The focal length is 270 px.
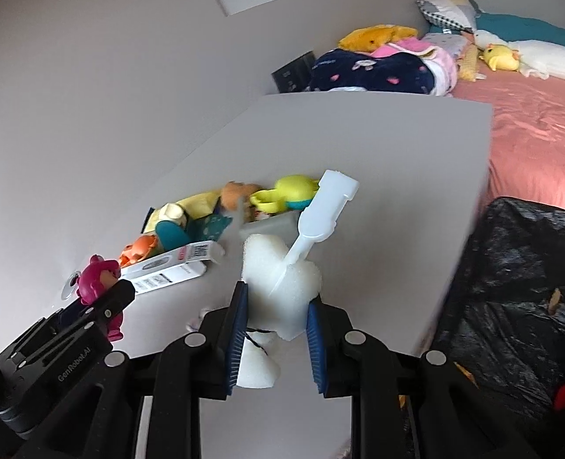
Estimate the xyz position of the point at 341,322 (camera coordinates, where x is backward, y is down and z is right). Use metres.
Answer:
(-0.092, 0.034, 0.022)

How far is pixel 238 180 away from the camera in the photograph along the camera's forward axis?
1.188 ft

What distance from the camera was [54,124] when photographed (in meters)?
0.30

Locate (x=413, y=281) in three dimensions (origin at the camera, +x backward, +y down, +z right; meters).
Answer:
(-0.180, 0.039, 0.097)

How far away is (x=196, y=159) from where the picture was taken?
1.559 feet

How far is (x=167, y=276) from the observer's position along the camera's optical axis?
0.26 m

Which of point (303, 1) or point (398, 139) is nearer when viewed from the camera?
point (398, 139)

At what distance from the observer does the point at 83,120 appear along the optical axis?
33.7 cm

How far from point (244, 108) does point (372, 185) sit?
420mm

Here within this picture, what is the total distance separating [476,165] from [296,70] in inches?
21.69

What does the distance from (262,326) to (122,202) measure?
44.3 cm

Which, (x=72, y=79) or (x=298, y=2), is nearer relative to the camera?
(x=72, y=79)

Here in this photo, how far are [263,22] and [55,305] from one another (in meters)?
0.76

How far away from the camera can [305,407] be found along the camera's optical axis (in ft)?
0.49

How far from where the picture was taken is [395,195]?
239 millimetres

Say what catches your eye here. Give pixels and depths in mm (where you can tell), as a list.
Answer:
- table (362, 145): 309 mm
- black bag (537, 298)
- white plastic stick (318, 215): 108 mm

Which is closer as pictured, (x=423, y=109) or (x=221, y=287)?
(x=221, y=287)

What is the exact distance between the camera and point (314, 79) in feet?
1.93
